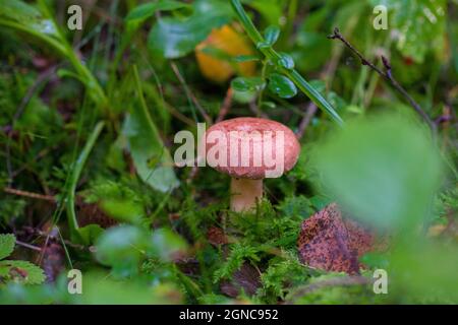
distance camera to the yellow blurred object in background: 25.8 inches
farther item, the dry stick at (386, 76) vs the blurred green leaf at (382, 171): the dry stick
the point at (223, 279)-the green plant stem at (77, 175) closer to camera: the point at (223, 279)
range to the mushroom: 18.0 inches
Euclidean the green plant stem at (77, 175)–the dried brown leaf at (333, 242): 7.3 inches
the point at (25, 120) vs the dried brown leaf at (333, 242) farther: the point at (25, 120)
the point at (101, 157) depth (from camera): 23.1 inches
